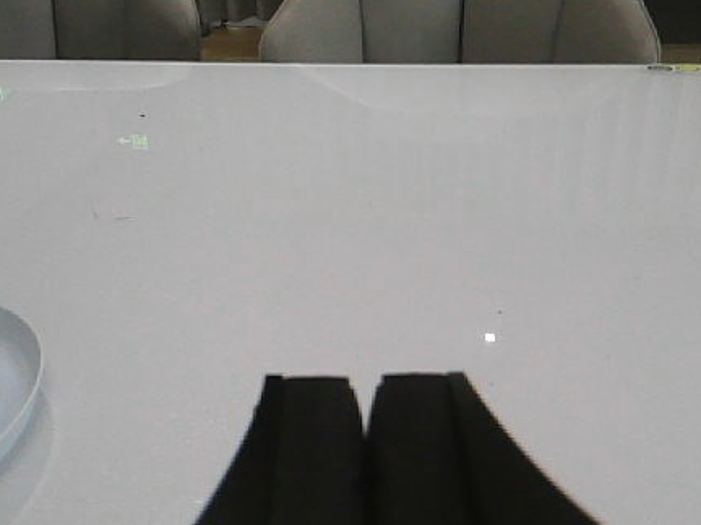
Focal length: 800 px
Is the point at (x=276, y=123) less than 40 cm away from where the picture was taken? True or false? false
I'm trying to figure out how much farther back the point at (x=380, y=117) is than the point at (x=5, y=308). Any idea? 29.9 cm
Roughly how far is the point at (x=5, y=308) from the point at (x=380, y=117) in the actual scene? 40.1 cm
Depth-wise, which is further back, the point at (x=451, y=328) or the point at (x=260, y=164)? the point at (x=260, y=164)
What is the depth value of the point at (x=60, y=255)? 52.2 cm
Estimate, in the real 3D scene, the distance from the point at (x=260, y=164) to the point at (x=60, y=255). 18.3 cm
